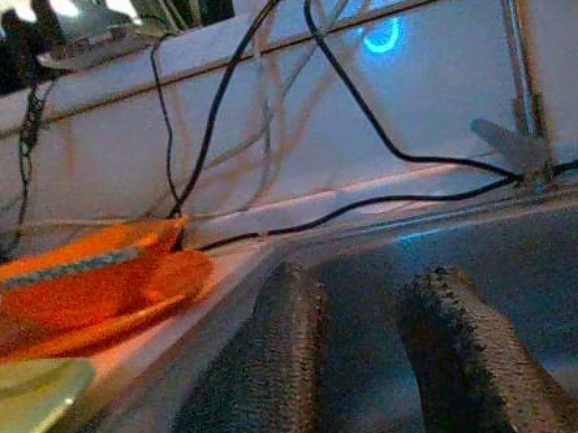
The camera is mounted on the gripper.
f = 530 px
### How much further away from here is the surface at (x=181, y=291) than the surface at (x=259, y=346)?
35.4 cm

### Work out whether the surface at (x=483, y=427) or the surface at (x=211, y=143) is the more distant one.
the surface at (x=211, y=143)

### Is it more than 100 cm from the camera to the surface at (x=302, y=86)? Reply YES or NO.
NO

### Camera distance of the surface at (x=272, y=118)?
56.1 cm

